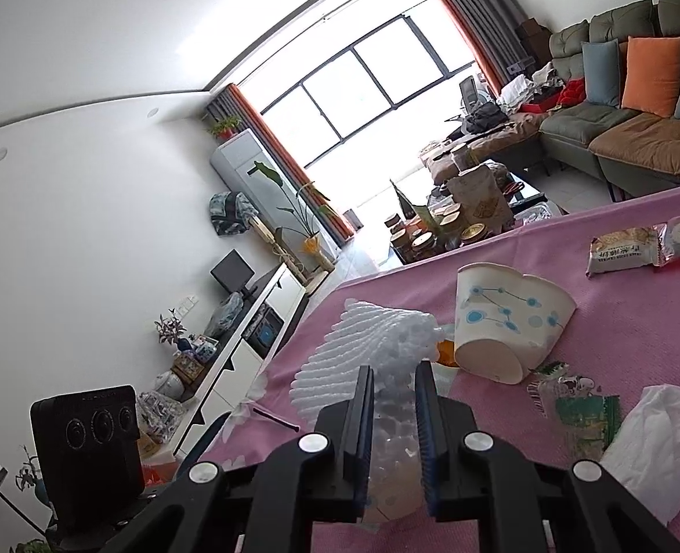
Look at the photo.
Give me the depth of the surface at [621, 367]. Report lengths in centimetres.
15.6 cm.
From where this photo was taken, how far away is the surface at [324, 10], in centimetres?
300.2 cm.
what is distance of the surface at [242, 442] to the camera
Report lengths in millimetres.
390 mm.
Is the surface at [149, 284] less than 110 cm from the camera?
No.
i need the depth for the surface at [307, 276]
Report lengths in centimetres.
355.3 cm.
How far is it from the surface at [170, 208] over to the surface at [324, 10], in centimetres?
251.7 cm.
